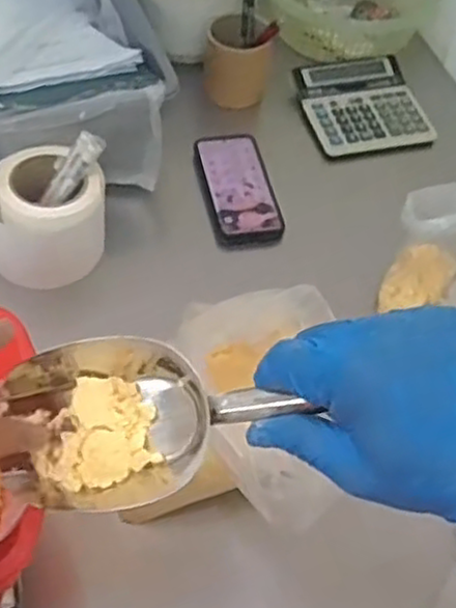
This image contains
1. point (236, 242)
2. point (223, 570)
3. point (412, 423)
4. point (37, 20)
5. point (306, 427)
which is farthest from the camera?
point (37, 20)

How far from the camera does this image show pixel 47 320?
855 mm

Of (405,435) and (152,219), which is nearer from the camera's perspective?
(405,435)

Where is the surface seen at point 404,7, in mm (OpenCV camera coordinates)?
(267, -452, 1227)

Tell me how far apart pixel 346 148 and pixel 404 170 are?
3.45 inches

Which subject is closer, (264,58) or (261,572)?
(261,572)

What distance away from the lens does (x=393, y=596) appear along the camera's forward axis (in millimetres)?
633

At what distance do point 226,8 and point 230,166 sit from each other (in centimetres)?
23.3

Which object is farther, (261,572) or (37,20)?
(37,20)

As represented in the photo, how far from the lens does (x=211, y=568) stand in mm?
628

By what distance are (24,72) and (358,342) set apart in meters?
0.666

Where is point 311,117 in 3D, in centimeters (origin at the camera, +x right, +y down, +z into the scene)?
(10.7, -24.5, 103.0)

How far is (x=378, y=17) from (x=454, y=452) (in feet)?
3.338

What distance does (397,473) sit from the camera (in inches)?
13.08

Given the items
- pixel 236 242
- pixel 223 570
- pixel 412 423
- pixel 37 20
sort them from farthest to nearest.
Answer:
pixel 37 20 → pixel 236 242 → pixel 223 570 → pixel 412 423

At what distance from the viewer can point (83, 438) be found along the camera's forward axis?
423 mm

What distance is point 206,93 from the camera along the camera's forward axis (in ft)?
3.476

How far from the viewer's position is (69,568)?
1.944ft

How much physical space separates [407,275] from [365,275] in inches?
6.80

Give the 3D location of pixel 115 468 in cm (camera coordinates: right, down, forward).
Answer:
(-6.6, 9.6, 41.9)

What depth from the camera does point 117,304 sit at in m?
0.871

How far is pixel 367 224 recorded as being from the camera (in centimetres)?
100.6

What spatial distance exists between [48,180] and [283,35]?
0.486m
